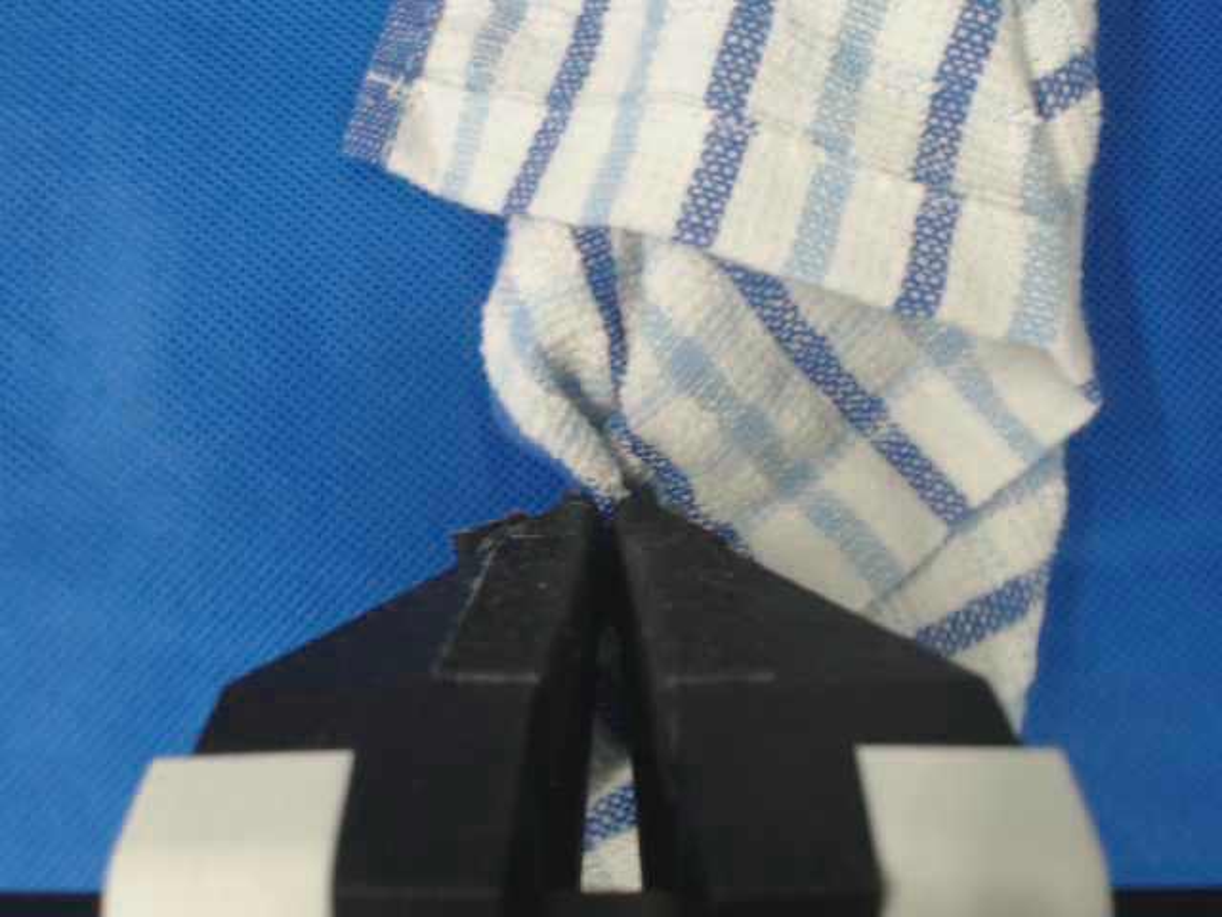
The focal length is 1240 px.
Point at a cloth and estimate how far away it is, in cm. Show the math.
Pixel: (783, 304)
Opposite edges: (485, 360), (1091, 360)
Span in the image = 1091 - 485 = 606 px
True span ≈ 7.7 cm
Distance from the camera = focal length × true span / span in the image = 1240 × 7.7 / 606 = 15.8 cm
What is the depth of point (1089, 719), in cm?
16.7
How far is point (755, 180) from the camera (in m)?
0.150
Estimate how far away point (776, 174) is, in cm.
15.1
